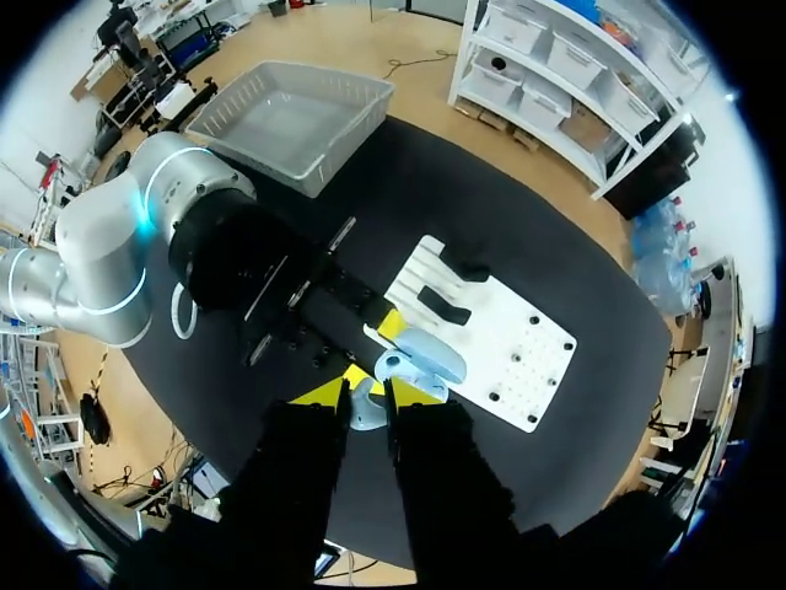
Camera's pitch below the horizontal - 80°
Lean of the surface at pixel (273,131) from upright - 90°
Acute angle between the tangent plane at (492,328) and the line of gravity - 90°
